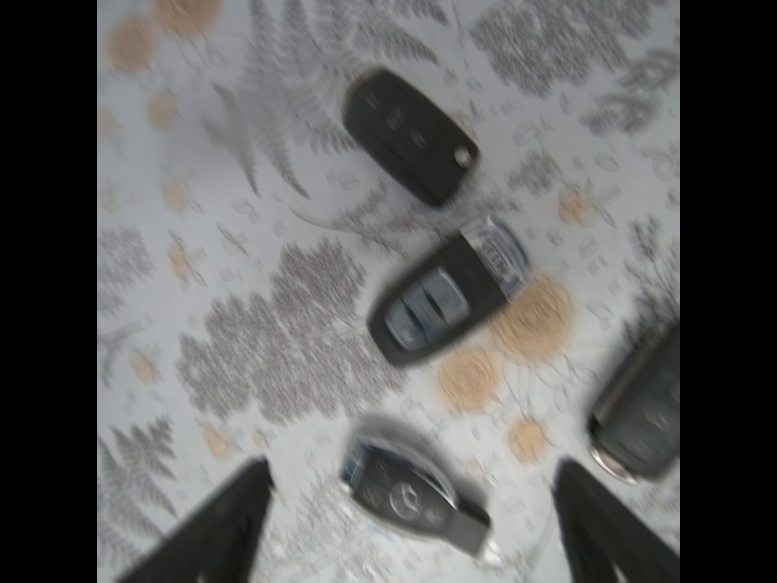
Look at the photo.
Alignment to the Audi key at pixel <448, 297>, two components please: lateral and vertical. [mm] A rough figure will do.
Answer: Right 15 mm, up 20 mm.
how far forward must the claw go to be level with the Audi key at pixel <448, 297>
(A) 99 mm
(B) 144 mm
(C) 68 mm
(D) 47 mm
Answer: (C) 68 mm
